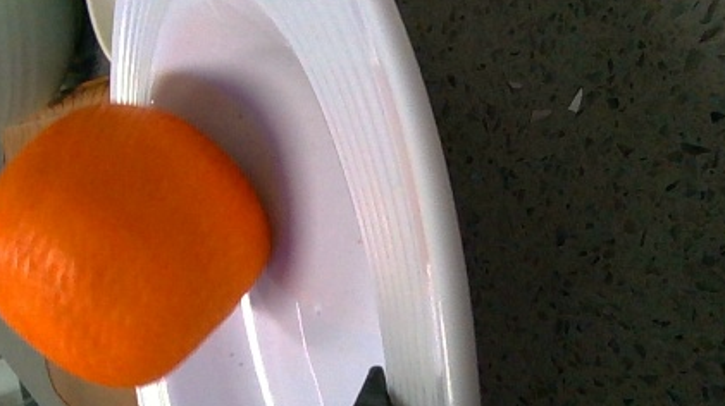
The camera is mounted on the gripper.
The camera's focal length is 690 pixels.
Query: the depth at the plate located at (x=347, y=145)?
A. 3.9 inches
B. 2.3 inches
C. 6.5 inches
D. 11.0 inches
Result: A
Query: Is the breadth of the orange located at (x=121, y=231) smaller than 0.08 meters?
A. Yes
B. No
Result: A
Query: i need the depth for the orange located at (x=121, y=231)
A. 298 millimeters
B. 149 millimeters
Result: B
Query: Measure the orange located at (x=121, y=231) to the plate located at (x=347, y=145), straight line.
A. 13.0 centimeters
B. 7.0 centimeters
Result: B
